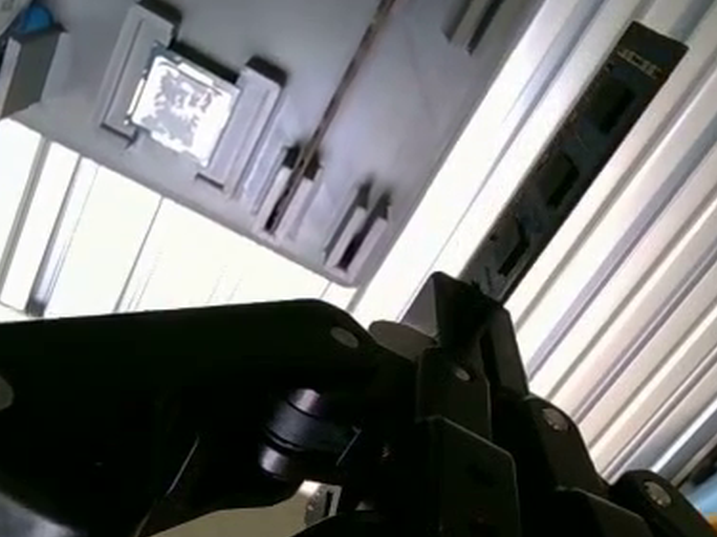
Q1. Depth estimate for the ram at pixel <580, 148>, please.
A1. I'd estimate 0.141m.

